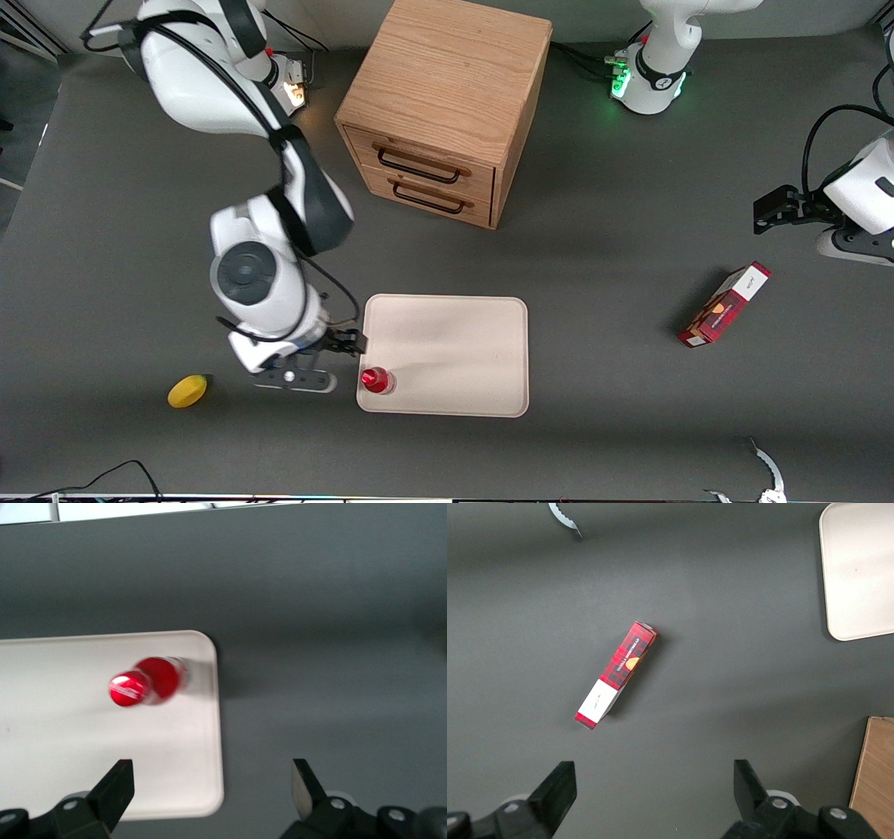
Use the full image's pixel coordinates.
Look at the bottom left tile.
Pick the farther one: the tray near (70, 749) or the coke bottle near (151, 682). tray
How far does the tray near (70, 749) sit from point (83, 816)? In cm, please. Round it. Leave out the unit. 36
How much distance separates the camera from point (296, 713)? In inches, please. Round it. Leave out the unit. 16
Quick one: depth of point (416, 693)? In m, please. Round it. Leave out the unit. 0.40
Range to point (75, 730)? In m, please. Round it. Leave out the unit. 0.39
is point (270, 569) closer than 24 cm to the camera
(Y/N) N
